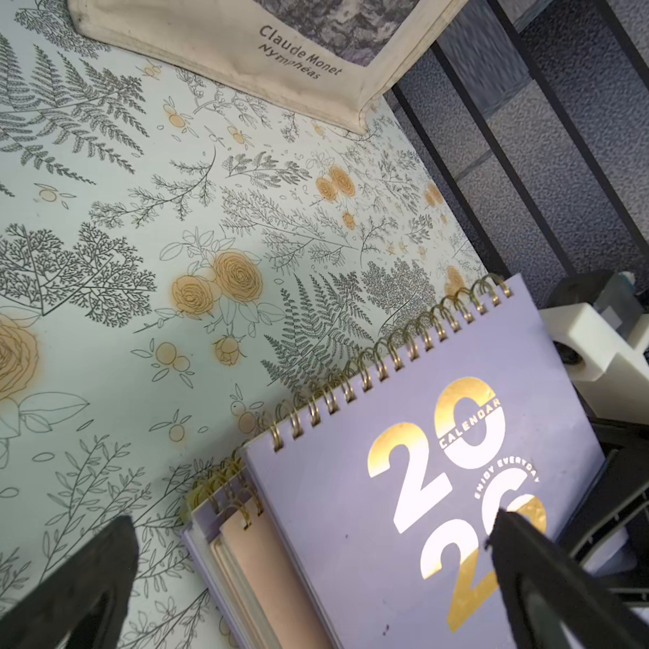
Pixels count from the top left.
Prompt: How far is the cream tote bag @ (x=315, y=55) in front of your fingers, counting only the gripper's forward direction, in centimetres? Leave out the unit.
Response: 35.8

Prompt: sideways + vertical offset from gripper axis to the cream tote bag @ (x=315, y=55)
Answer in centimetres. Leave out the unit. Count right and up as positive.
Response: [0.4, 14.4]

